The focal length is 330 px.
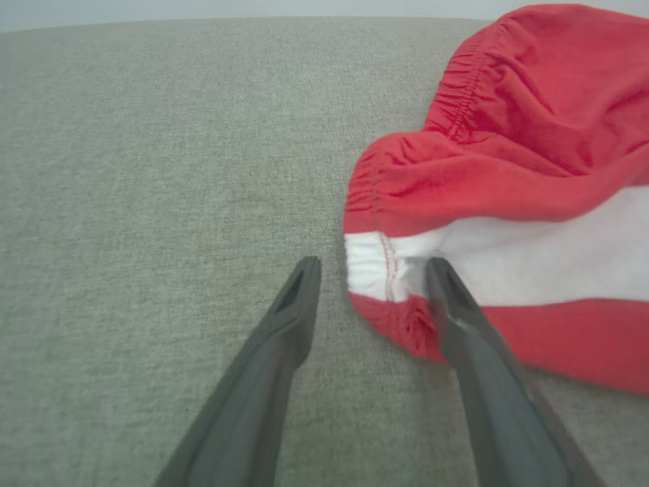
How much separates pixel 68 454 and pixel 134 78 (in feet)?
0.635

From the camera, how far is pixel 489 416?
0.060 m

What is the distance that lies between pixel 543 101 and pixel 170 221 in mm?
164

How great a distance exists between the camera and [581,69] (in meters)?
0.144

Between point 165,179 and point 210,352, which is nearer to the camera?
point 210,352

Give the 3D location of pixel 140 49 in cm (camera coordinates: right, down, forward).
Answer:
(-12.5, -13.3, 23.2)

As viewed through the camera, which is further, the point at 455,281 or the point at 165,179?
the point at 165,179

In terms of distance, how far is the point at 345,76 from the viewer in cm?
19.2

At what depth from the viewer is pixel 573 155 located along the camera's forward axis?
0.114 m

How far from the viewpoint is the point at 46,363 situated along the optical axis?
0.107 meters

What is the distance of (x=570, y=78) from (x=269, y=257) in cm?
16.2

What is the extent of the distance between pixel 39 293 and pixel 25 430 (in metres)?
0.043

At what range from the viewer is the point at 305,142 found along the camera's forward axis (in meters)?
0.155

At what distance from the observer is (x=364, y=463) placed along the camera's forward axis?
8.8 cm

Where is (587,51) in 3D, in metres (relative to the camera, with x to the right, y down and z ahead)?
(0.136, -0.099, 0.150)

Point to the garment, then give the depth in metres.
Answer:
(571,136), 0.115 metres

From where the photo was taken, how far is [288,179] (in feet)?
0.467

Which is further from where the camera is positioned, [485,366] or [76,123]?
[76,123]
